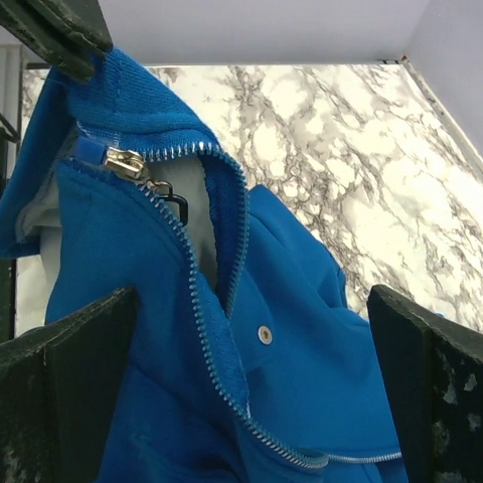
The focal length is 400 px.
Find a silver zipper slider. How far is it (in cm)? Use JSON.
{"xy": [126, 163], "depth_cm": 12.1}
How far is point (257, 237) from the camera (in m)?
0.399
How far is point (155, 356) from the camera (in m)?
0.147
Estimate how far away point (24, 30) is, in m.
0.089
